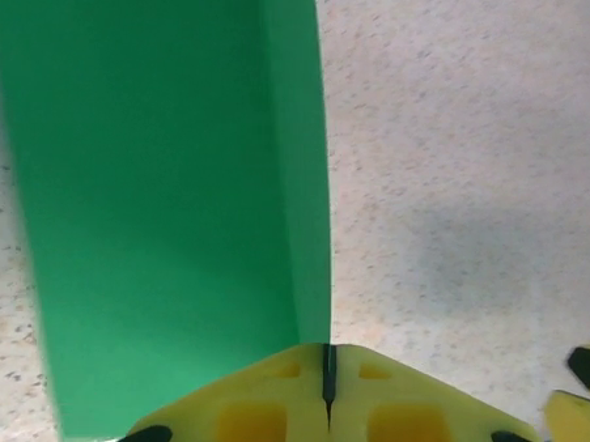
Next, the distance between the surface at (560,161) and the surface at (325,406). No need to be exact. 19 inches
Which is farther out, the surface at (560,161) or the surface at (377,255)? The surface at (560,161)
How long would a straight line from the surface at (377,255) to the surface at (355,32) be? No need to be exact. 6 inches
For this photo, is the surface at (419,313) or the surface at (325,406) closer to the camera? The surface at (325,406)
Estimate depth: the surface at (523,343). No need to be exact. 18 inches
